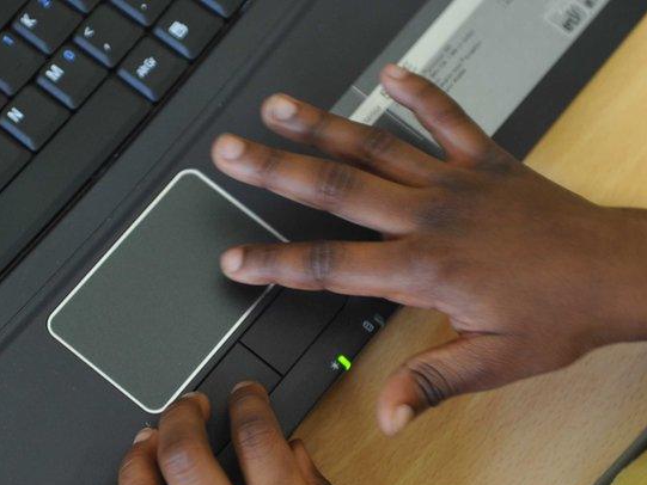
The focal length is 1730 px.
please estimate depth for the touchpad 54 cm
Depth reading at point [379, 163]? 55 cm
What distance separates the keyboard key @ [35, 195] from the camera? 54 cm
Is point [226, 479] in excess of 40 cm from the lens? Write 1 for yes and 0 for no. 1
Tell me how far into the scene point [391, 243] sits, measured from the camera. 54 cm
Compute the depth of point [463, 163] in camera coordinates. 55 cm
